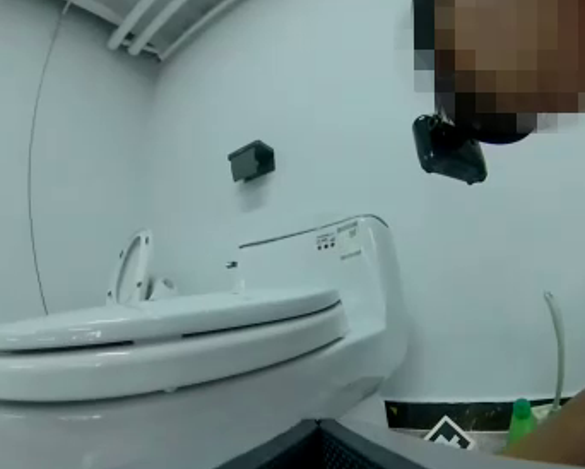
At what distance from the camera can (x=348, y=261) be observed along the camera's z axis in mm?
508

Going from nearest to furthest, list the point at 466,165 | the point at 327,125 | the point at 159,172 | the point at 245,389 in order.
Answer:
the point at 245,389
the point at 466,165
the point at 327,125
the point at 159,172

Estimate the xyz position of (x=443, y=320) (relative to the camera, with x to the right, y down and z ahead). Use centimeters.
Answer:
(44.0, 23.6, 64.2)

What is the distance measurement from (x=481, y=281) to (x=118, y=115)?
2369 mm

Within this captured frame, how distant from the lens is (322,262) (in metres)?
0.545

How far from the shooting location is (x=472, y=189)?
67.6 cm

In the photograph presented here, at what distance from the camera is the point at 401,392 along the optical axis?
656 millimetres

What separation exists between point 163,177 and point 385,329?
66.51 inches

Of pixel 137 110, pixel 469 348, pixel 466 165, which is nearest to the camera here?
pixel 466 165

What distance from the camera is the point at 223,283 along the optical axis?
3.818 ft

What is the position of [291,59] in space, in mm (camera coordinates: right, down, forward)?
(-16, -861, 1202)

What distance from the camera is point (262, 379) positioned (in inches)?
6.98

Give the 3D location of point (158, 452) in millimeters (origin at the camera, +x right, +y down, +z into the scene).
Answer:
(-90, 131, 117)

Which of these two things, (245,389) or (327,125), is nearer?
(245,389)

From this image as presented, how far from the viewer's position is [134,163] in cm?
176.9

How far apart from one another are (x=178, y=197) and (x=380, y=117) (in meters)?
1.151

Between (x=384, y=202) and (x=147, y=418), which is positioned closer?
(x=147, y=418)

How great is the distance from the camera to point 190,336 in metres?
0.151

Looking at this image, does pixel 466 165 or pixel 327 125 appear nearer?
pixel 466 165

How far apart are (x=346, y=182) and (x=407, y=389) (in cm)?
72.5

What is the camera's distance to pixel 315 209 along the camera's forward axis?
963mm

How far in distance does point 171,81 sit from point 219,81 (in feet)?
2.337

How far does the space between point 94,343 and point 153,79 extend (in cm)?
264.2
